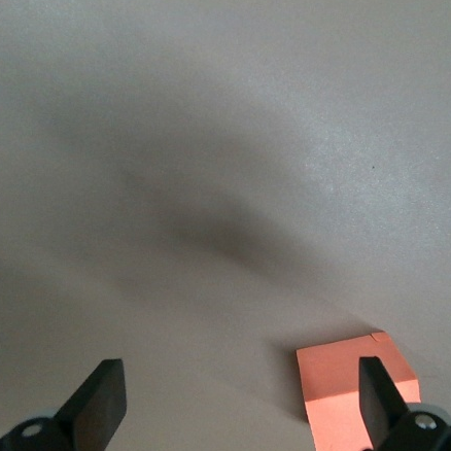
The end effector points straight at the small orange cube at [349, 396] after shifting 5.4 cm to the right and 4.1 cm down.
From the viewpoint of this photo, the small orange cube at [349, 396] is 21.2 cm away.
